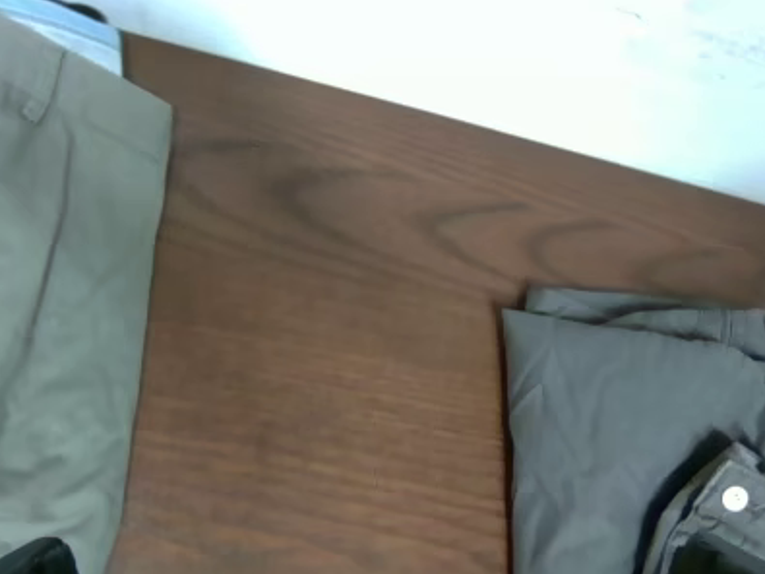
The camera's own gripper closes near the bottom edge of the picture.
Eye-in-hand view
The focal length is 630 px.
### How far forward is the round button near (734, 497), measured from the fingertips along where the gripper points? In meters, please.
Approx. 0.268 m.

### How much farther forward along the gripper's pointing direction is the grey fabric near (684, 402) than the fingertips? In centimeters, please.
33.3 cm ahead.

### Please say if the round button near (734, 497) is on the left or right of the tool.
Hmm, right.

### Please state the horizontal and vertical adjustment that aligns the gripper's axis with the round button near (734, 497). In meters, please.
You'd move 0.243 m to the right and 0.208 m down.

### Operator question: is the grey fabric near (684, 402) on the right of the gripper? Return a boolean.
true

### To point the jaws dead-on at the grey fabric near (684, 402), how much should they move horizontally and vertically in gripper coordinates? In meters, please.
Aligning the claw with the grey fabric near (684, 402) in the tool frame takes 0.228 m to the right and 0.172 m down.

